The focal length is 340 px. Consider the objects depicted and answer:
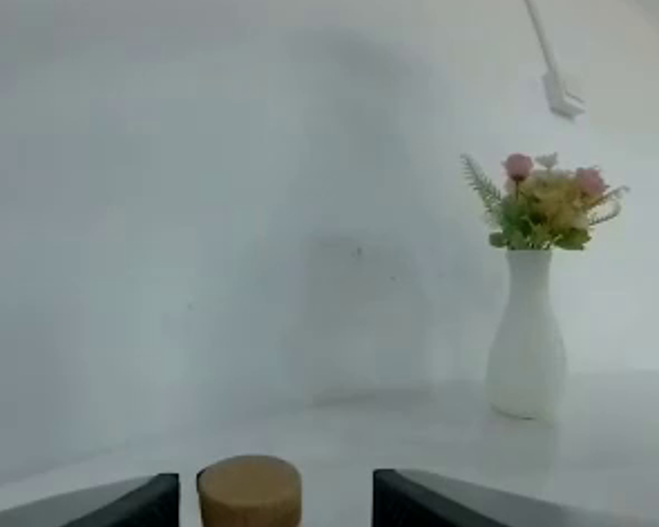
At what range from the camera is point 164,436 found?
1.219 feet

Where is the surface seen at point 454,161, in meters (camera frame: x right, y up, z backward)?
(0.210, 0.171, -0.561)

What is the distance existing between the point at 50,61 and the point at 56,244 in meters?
0.297

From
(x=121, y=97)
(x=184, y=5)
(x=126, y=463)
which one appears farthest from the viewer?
(x=184, y=5)

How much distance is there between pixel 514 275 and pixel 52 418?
62.7 cm

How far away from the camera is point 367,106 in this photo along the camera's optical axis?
524 mm

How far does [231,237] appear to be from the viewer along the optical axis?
438 millimetres

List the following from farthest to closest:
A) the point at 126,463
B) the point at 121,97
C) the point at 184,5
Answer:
the point at 184,5 → the point at 121,97 → the point at 126,463

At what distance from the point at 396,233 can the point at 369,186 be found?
0.080 metres

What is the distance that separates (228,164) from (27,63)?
372 mm

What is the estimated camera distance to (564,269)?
610mm

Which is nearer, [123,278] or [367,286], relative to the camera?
[123,278]

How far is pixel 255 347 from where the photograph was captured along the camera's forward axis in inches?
16.87

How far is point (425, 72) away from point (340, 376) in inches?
20.80

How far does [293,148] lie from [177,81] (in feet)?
0.646

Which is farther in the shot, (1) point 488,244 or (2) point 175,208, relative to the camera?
(1) point 488,244

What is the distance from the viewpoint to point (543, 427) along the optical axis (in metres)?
0.325

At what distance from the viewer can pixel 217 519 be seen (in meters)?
0.073

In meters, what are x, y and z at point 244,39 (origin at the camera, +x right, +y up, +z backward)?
(-0.119, 0.353, -0.475)

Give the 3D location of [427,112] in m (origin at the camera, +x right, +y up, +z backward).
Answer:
(0.168, 0.254, -0.557)

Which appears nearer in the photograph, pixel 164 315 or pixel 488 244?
pixel 164 315

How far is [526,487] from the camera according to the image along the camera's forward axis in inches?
8.48

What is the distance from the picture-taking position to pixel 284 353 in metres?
0.440
